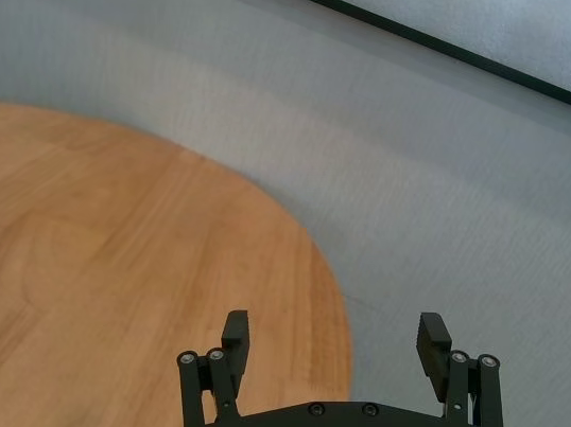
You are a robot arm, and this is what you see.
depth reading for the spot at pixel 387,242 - 572 millimeters
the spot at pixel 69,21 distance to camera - 589 millimeters
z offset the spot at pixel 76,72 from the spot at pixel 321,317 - 233 millimeters
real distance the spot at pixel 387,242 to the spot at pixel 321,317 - 223 millimeters
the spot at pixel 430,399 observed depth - 662 millimeters
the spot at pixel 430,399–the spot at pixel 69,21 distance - 781 millimeters
